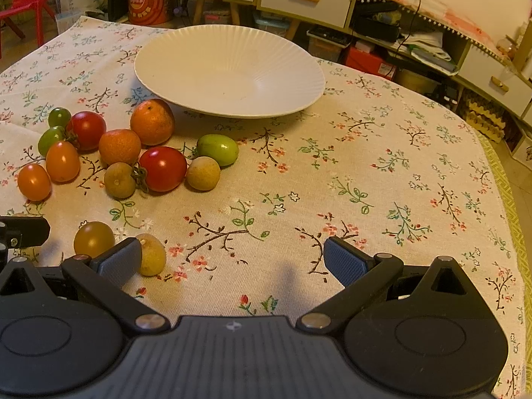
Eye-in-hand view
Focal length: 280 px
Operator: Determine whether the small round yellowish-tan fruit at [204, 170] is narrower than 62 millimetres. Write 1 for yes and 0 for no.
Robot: 1
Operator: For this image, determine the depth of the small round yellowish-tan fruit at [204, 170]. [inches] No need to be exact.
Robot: about 8 inches
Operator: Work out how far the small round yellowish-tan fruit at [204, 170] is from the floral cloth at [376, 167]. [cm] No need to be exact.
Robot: about 17 centimetres
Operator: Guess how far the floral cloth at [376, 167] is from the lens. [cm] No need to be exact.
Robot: about 25 centimetres
